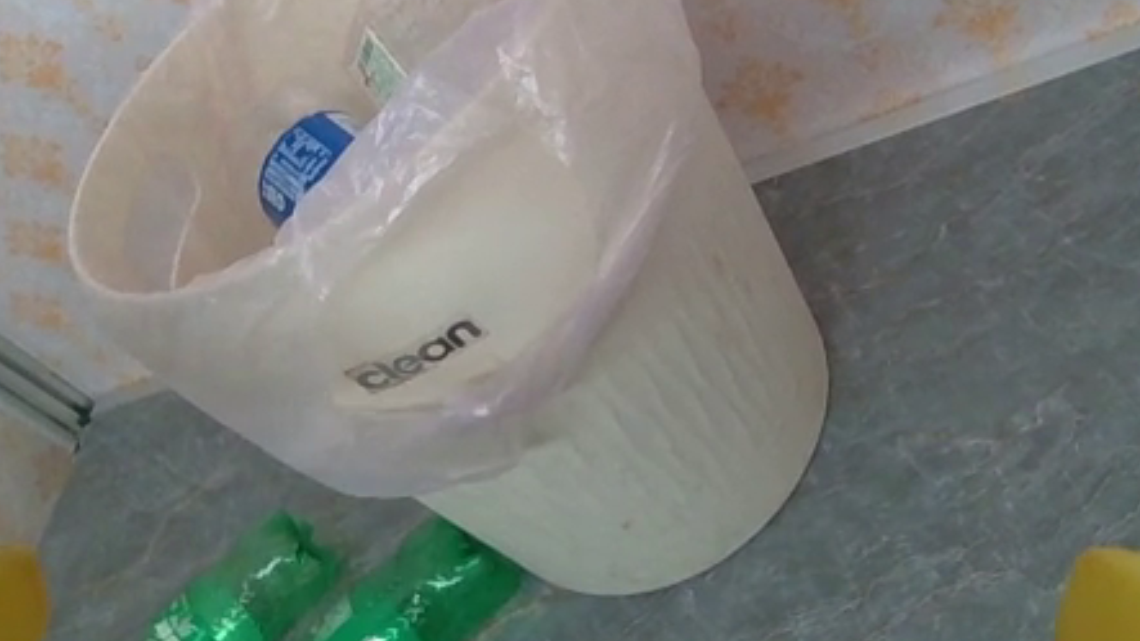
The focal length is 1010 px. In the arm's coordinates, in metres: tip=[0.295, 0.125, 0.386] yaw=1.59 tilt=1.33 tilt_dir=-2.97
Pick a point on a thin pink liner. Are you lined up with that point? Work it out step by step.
Thin pink liner: at (564, 150)
Where the gripper would land if lowered straight down: below the image
Gap right in the image ≈ -0.046 m
Gap up in the image ≈ 0.186 m
Image right, in the arm's axes = (cos(yaw), sin(yaw)) = (cos(1.59), sin(1.59)) = (-0.019, 1.000)
Image up, in the arm's axes = (-sin(yaw), cos(yaw)) = (-1.000, -0.019)
Move = gap right × image right + gap up × image up = -0.046 × (-0.019, 1.000) + 0.186 × (-1.000, -0.019) = (-0.185, -0.050) m
Goal = tip + move = (0.295, 0.125) + (-0.185, -0.050) = (0.110, 0.075) m
Length of the move = √((-0.185)² + (-0.050)²) = 0.192 m
Lined up (within 0.02 m)? 0.192 ≥ 0.02, so no
